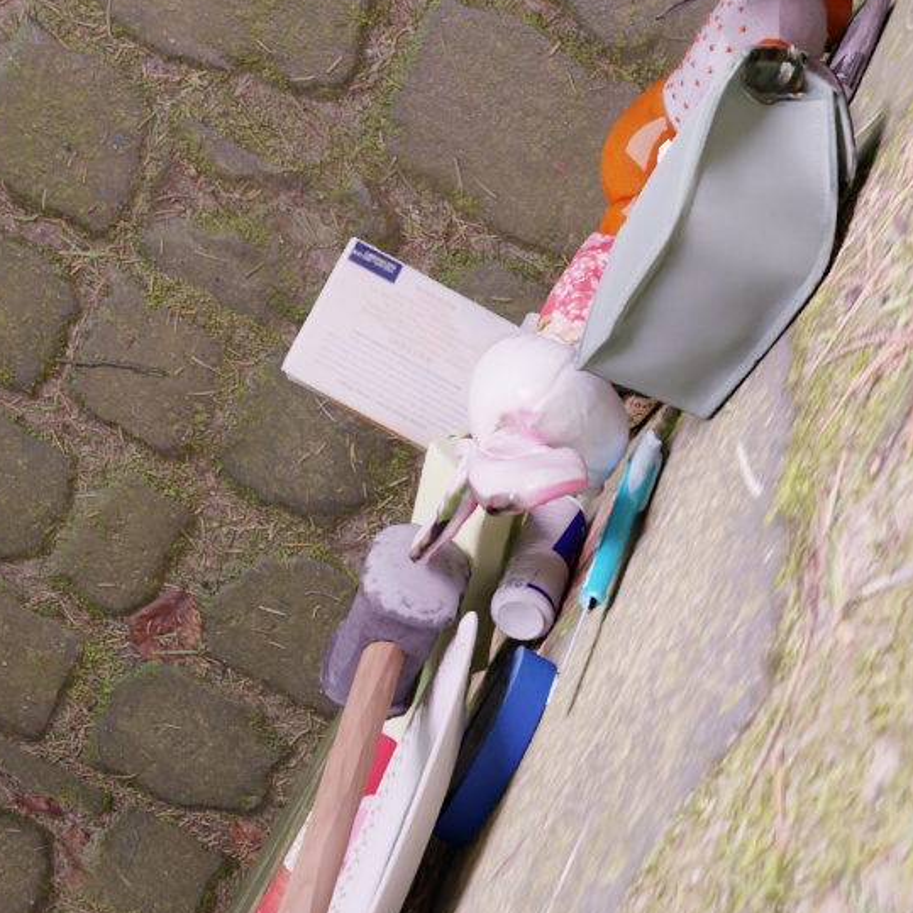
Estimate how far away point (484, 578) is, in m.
0.827
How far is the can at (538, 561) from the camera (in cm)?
80.5
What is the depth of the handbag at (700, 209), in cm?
62.0
